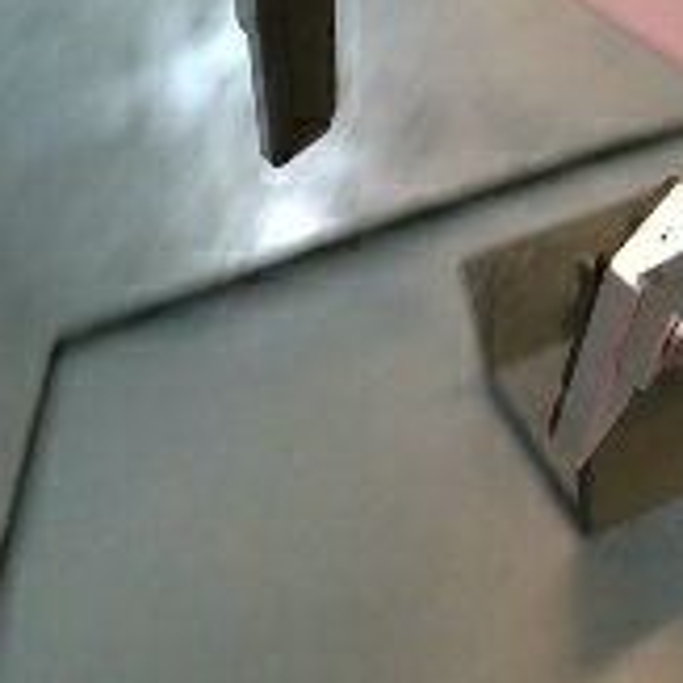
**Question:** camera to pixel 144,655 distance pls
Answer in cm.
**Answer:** The camera is 21.8 centimetres from pixel 144,655.

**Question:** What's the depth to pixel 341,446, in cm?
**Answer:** It's roughly 27.4 centimetres from the lens.

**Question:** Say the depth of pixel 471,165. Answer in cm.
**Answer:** Depth: 41.5 centimetres.

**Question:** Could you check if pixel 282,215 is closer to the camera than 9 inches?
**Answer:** no

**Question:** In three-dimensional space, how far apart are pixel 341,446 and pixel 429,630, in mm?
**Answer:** That's roughly 86 millimetres.

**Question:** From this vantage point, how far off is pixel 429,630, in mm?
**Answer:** Its depth is about 200 millimetres.

